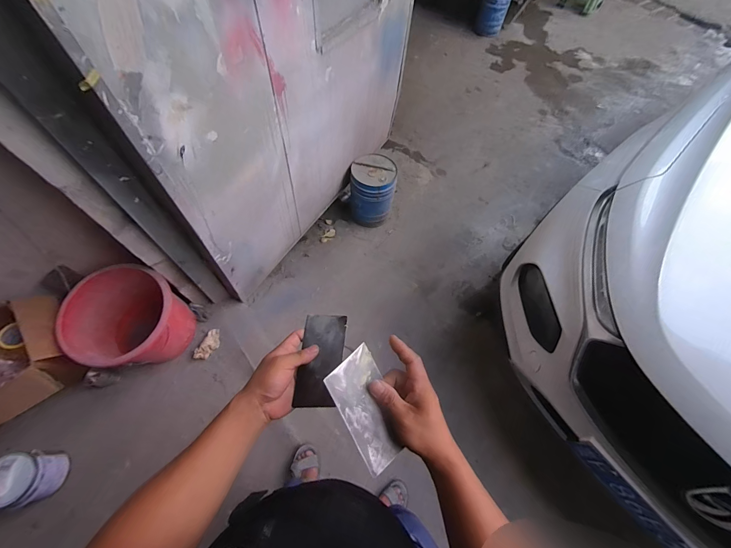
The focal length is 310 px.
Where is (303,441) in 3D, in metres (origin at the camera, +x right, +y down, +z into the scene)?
(-0.257, 0.694, 1.300)

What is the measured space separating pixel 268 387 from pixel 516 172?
2.520 m

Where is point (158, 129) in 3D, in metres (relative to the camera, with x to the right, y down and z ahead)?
(-0.485, -0.337, 0.736)

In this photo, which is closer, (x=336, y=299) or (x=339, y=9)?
(x=339, y=9)

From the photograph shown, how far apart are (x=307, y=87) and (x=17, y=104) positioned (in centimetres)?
79.5

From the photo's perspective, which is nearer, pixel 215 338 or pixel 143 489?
pixel 143 489

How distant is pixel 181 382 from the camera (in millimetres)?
1355

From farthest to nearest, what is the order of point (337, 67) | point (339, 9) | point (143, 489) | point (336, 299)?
point (336, 299) → point (337, 67) → point (339, 9) → point (143, 489)

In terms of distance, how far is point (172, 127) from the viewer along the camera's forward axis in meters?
0.765

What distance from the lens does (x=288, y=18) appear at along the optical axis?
0.935m

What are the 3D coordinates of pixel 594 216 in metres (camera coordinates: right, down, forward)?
(0.755, -0.191, 1.035)

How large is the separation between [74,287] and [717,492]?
6.562 ft

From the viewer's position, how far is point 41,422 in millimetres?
1188

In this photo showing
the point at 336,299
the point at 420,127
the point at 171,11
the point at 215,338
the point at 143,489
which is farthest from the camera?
the point at 420,127

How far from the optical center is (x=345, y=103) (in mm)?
1435

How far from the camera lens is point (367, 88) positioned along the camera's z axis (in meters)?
1.533

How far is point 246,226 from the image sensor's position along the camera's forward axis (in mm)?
1226

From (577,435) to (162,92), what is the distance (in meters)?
1.561

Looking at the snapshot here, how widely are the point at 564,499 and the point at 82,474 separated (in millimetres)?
1771

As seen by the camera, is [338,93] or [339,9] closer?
[339,9]

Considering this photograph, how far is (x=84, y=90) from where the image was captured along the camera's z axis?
23.08 inches

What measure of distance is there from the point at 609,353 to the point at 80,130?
1.452 meters

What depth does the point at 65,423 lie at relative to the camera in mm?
1211
